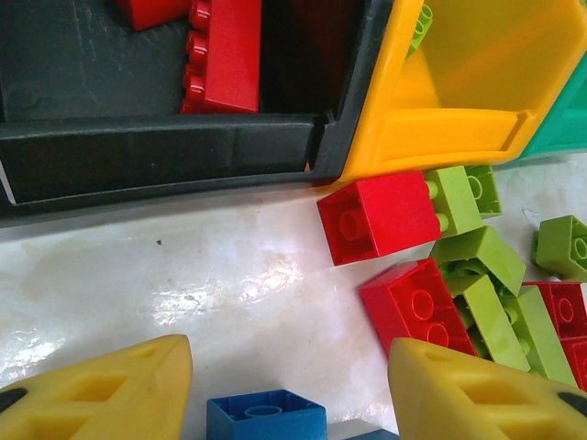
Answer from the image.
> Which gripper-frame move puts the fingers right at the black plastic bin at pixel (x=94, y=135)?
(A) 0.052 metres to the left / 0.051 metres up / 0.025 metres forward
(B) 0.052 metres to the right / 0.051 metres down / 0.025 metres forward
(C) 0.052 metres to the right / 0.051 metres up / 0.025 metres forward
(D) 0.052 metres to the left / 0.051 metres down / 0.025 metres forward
A
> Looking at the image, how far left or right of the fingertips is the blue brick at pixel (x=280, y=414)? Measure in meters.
0.003 metres to the left
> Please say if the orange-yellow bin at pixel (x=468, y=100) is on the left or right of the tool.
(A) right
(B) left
A
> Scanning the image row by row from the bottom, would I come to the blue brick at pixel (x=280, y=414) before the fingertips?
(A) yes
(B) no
A
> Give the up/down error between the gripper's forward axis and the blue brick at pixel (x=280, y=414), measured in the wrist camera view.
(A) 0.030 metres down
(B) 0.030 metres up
A
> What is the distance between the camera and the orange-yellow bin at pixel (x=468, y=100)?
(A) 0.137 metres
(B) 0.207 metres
B
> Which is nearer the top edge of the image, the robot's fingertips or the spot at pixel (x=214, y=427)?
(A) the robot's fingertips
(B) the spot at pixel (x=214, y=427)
A
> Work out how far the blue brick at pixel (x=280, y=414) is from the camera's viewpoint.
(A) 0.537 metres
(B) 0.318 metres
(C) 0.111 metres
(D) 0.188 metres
C
